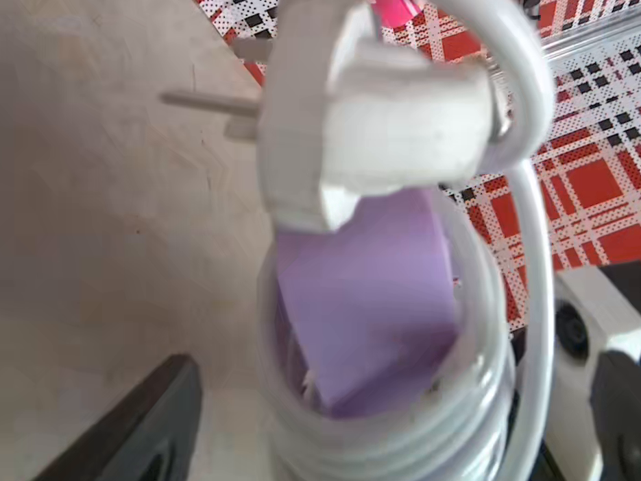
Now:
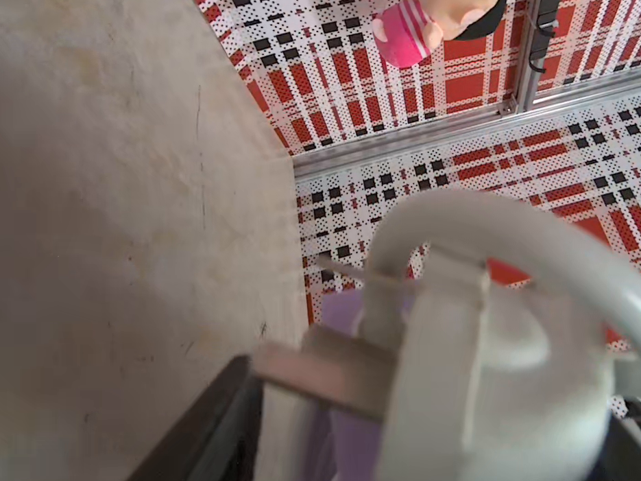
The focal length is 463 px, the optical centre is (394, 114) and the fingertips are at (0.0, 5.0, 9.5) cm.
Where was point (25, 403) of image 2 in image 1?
[44, 368]
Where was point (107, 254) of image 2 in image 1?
[112, 229]
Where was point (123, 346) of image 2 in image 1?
[137, 315]
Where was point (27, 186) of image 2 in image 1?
[24, 169]
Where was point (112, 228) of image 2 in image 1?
[115, 205]
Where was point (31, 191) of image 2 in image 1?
[29, 173]
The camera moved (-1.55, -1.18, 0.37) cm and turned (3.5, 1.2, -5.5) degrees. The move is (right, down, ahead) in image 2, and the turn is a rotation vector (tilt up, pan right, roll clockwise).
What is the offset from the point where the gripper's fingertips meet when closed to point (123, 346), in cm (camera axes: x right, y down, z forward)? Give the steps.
Same point in image 1: (137, 315)
Lens distortion: small, but non-square pixels can throw off triangulation
Estimated depth ≈ 27.8 cm
Right of the camera ≈ -16.4 cm
Down from the camera ≈ 13.1 cm
From the fingertips = (right, down, depth) − fingertips = (-16.4, 13.1, 27.8) − (0.0, 5.0, 9.5) = (-16.4, 8.1, 18.3) cm
If I closed now, would that point be between the fingertips? no
